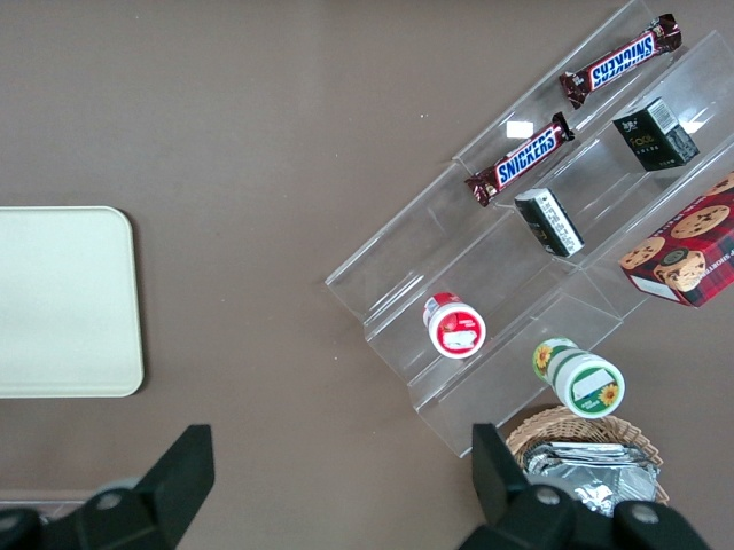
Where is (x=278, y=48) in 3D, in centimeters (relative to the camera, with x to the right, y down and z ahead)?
(-12.0, -27.9, 57.0)

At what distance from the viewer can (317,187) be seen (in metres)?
0.596

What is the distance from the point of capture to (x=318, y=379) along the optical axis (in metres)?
0.634

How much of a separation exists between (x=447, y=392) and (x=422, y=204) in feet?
0.786

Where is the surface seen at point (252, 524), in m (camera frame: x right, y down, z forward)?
(-0.177, 0.369, 0.668)

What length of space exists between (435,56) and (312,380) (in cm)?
45.6

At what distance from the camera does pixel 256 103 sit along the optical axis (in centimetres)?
58.0

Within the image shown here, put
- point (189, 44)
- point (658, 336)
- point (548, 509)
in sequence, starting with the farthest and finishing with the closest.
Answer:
point (658, 336) → point (189, 44) → point (548, 509)

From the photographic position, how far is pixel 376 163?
0.591 metres

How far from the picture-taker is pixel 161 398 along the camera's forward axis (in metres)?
0.643

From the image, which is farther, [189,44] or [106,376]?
[106,376]

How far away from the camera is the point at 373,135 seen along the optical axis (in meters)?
0.585

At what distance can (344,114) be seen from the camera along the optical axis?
581mm

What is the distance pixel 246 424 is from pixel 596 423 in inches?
18.93

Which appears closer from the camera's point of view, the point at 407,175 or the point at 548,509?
the point at 548,509

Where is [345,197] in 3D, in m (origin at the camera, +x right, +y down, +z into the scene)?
(-0.037, -0.097, 0.598)

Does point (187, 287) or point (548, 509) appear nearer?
point (548, 509)

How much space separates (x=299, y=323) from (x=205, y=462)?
49.0cm

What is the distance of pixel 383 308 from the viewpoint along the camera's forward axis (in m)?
0.607

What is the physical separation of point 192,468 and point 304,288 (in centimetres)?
49.4

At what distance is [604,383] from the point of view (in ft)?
1.230

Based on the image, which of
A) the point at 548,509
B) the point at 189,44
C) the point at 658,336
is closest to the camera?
the point at 548,509

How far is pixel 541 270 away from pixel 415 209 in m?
0.188
